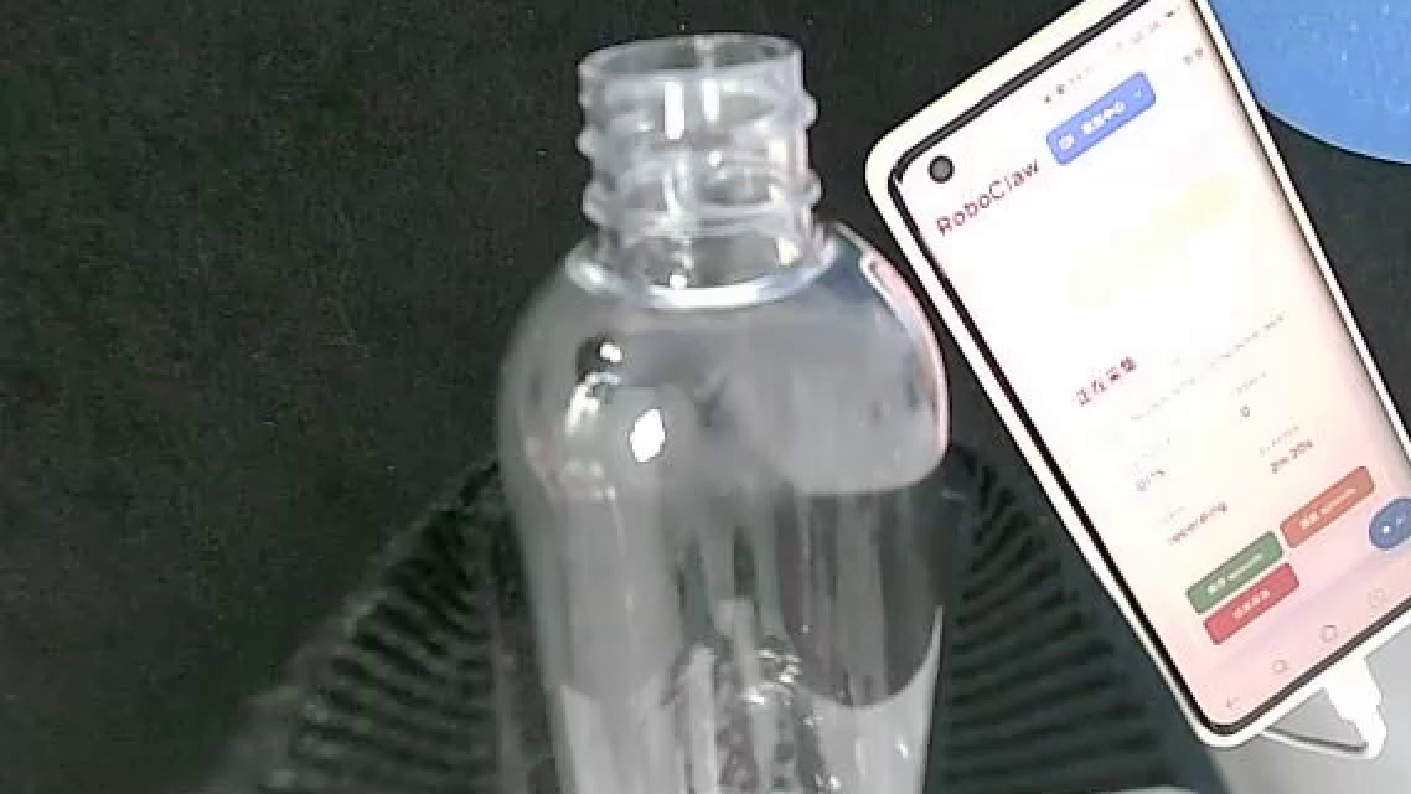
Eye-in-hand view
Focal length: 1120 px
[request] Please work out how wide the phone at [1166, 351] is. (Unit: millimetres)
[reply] I'd estimate 75 millimetres.
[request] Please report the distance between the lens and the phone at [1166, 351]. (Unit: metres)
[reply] Roughly 0.233 metres.
